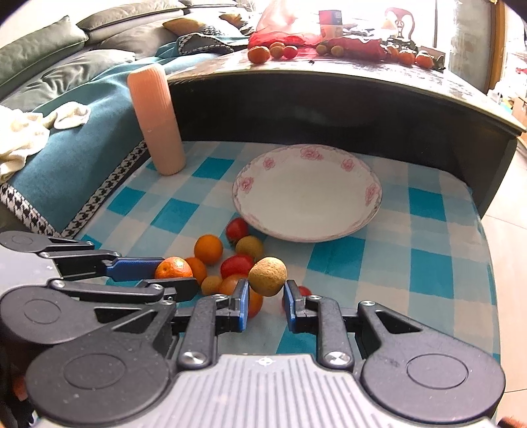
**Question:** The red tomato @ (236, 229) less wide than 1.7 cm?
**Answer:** no

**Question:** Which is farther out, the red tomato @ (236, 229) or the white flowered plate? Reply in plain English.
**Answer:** The white flowered plate is deeper.

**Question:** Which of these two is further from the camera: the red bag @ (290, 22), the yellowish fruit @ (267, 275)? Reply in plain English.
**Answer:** The red bag is further away.

